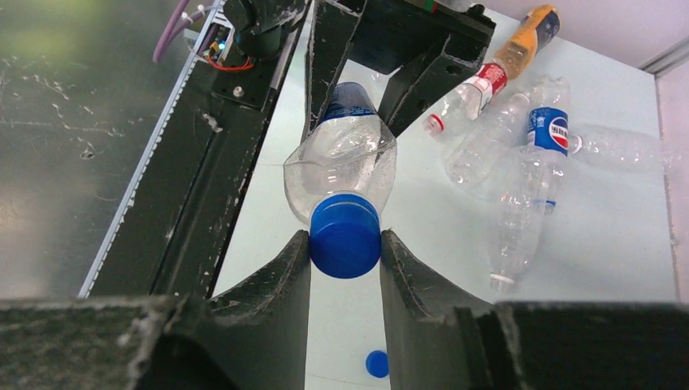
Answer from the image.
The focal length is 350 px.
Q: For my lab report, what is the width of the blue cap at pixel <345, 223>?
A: roughly 1.1 inches
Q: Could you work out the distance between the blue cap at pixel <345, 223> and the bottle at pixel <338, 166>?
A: roughly 2.1 inches
